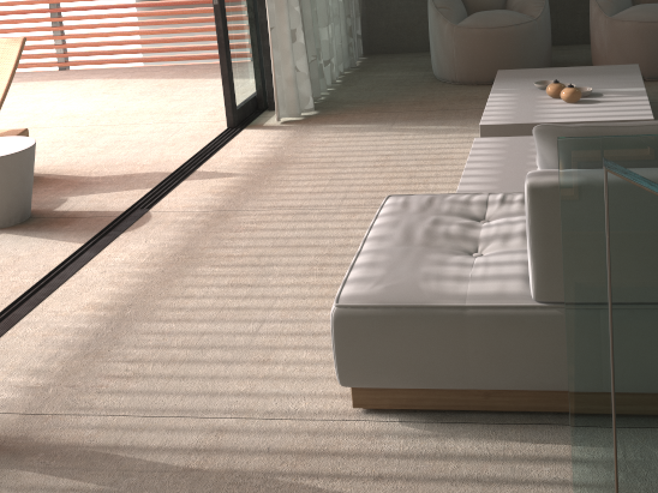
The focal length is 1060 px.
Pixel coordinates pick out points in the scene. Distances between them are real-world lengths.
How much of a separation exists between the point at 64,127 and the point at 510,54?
3253mm

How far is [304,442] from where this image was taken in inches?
128

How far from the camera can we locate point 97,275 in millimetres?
4721

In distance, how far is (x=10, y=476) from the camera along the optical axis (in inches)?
128

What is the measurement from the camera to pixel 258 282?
4.46 meters

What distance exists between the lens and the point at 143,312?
4283 mm

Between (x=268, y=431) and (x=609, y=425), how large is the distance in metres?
1.08

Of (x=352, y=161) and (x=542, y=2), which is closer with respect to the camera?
(x=352, y=161)

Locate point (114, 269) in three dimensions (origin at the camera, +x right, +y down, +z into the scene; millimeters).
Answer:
(-940, 93, 4770)

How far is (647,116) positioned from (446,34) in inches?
99.3

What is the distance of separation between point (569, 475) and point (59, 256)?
2.91m

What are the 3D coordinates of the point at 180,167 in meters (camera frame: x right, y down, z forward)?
(-0.87, -0.47, 6.28)

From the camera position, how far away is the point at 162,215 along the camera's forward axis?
5433 mm

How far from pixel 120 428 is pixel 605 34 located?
16.8 feet

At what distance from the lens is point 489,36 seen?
7.46 metres

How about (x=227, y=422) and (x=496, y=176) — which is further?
(x=496, y=176)

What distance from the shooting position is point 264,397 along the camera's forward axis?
3.53 metres

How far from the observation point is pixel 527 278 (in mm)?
3226

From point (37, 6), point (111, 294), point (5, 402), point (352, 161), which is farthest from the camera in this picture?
point (37, 6)

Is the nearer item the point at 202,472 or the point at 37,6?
the point at 202,472

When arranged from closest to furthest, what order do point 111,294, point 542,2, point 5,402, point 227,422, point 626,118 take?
point 227,422, point 5,402, point 111,294, point 626,118, point 542,2

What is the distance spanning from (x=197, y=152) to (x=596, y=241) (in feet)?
14.1

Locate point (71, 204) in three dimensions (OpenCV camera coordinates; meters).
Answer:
(-1.39, -0.23, 5.84)
